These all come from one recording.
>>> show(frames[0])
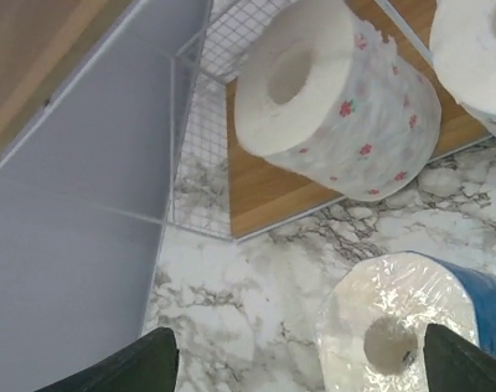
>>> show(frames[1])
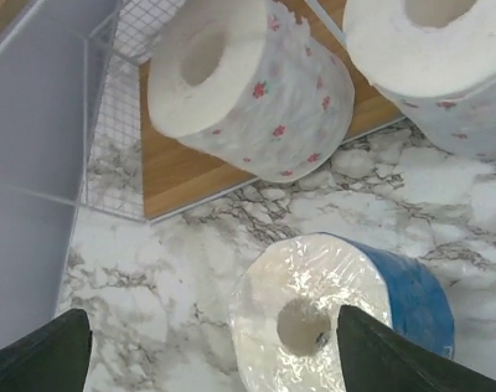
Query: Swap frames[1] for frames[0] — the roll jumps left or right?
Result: Right
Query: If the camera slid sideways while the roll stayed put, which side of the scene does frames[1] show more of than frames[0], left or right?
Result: Right
